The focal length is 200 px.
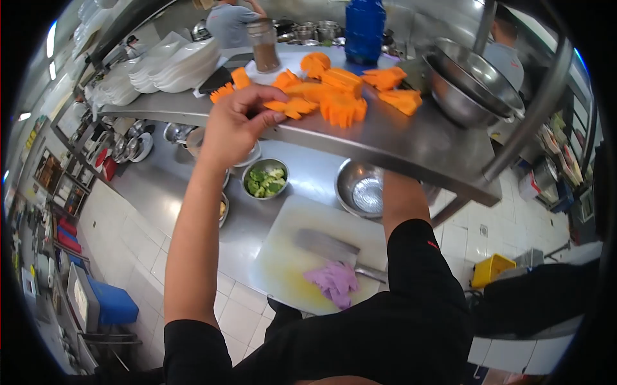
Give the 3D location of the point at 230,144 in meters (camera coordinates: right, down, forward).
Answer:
(-0.086, -0.054, 0.208)

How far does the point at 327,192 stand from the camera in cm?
74.4

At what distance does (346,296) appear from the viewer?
492 millimetres

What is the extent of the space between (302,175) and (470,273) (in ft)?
5.696

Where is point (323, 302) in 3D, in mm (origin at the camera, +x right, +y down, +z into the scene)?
(47, 320, 508)

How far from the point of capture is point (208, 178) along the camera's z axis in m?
0.215

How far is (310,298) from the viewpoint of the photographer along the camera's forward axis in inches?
20.60

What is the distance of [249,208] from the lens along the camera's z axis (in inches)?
28.74

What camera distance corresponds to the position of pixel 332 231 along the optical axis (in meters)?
0.615

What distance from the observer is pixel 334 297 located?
0.497m

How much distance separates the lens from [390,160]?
225 mm

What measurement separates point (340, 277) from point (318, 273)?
0.067m

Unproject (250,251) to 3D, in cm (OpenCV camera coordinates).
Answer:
(-19.3, 20.2, 63.5)

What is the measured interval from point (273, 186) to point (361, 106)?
50.6 cm

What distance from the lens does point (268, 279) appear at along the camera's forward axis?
22.72 inches

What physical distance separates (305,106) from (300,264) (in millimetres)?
475
